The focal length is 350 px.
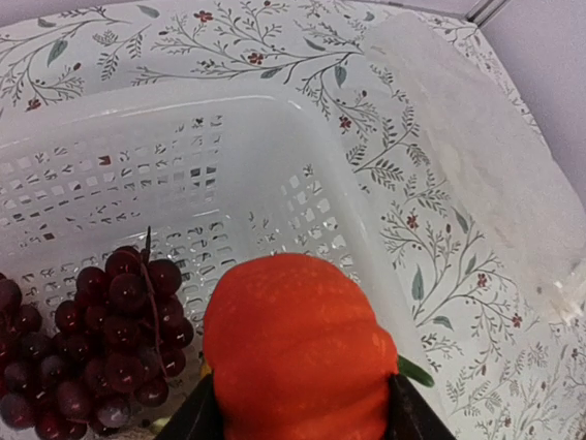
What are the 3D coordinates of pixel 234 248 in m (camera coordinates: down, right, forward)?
(0.021, -0.043, 0.255)

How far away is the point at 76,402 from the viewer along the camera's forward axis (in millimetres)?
135

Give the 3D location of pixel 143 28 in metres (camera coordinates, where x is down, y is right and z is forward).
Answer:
(-0.182, -0.145, 0.283)

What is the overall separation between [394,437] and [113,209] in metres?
0.195

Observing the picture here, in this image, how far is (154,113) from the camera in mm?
154

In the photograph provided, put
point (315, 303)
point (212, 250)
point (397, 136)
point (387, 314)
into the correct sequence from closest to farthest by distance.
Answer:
1. point (315, 303)
2. point (387, 314)
3. point (212, 250)
4. point (397, 136)

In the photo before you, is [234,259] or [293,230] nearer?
[293,230]

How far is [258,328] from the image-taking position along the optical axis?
0.286 feet

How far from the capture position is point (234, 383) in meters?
0.082

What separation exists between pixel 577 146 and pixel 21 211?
72.5 cm

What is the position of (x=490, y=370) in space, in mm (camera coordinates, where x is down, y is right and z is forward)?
(156, 202, 301)

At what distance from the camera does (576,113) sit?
448 millimetres

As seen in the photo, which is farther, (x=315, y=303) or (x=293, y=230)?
(x=293, y=230)

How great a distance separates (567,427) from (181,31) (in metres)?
0.674

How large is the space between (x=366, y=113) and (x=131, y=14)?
10.18 inches

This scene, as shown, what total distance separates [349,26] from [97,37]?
11.13 inches

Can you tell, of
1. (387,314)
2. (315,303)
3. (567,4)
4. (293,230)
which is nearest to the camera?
(315,303)

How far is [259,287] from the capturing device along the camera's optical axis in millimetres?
96

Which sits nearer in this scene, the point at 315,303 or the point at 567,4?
the point at 315,303

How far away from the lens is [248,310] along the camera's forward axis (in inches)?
3.61

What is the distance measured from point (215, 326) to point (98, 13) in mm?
338

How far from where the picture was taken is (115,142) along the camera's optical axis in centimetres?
15.6

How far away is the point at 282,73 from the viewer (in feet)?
1.044
